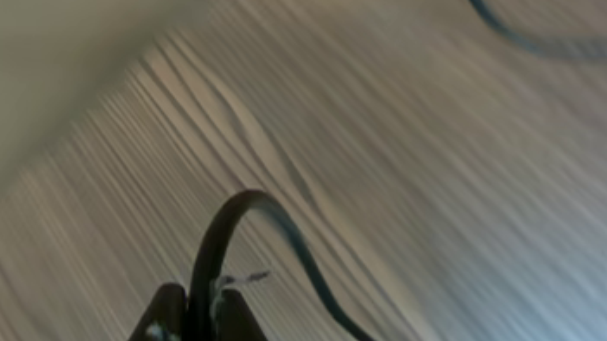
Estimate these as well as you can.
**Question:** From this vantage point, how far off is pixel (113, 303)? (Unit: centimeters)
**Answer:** around 29.5cm

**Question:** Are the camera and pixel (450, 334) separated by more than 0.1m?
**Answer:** yes

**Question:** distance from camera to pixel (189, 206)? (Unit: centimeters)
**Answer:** around 29.5cm

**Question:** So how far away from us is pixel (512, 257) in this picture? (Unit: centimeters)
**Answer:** around 26.4cm

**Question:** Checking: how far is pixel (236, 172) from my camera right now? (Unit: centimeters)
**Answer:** around 29.2cm

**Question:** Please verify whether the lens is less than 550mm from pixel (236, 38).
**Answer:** yes

